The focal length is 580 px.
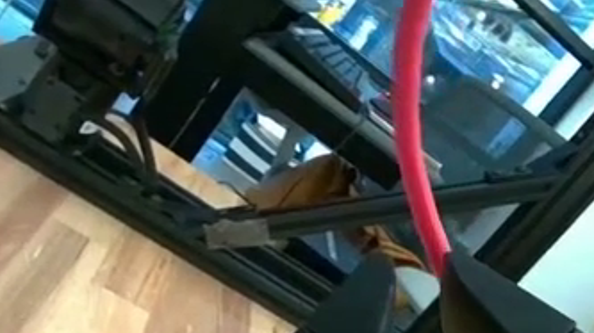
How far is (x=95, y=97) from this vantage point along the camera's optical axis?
1.427ft

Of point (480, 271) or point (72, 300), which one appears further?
point (72, 300)

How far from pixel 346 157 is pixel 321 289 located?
340mm

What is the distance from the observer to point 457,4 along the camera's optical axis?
331.1cm

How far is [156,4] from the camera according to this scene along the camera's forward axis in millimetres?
404

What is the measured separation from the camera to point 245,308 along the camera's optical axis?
0.46m

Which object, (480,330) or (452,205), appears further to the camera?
(452,205)

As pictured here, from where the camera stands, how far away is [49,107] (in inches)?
16.93

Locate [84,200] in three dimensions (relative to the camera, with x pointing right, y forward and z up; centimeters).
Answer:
(-15.6, 44.4, -2.6)

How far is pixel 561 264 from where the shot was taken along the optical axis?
287.8 centimetres

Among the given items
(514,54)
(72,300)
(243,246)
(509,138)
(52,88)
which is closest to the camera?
(72,300)

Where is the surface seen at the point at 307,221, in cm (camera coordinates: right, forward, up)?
(0.9, 45.8, -4.4)

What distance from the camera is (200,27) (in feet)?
2.64

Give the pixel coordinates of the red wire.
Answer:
(418,186)

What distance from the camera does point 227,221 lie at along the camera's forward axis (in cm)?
45.9

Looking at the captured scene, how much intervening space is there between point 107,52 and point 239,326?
21.7 centimetres

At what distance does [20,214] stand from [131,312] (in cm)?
9.5

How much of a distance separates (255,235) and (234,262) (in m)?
0.03
